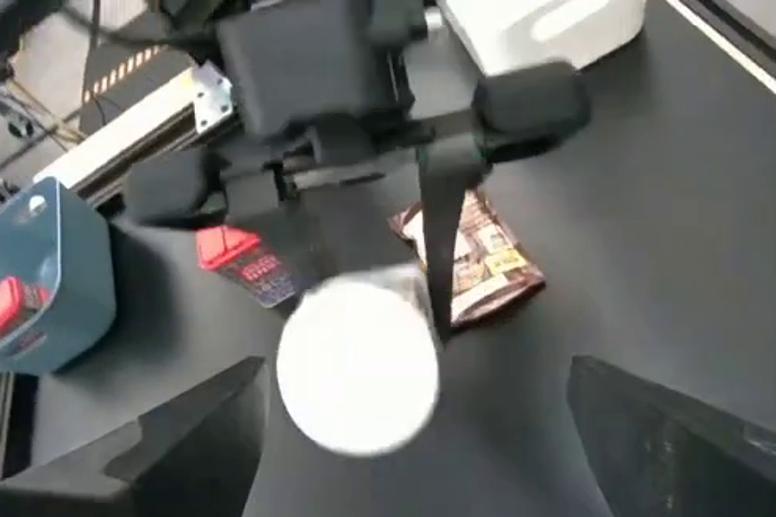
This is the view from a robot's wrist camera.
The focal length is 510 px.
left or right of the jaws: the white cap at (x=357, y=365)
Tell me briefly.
Confirmed: left.
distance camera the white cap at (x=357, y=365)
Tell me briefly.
Somewhere near 13.8 cm.
